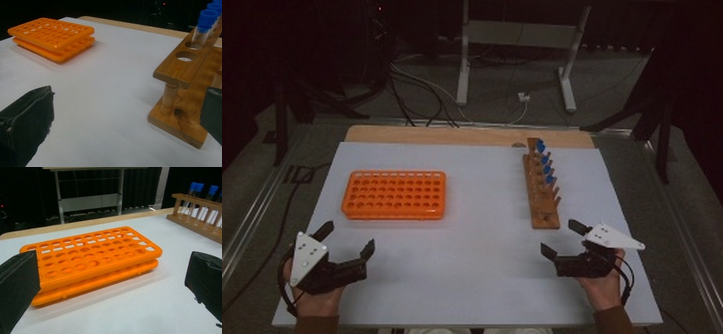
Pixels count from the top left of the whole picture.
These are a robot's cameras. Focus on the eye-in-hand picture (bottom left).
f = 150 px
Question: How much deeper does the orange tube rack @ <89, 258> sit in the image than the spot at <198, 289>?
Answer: 17.0cm.

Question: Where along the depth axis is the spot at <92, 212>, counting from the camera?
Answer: 233.2cm.

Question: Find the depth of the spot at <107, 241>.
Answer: 30.1cm.

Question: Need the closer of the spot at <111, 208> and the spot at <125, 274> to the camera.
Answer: The spot at <125, 274>.

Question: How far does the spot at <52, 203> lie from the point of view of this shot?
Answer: 204.2cm.

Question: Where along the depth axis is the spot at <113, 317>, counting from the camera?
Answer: 21.4cm.

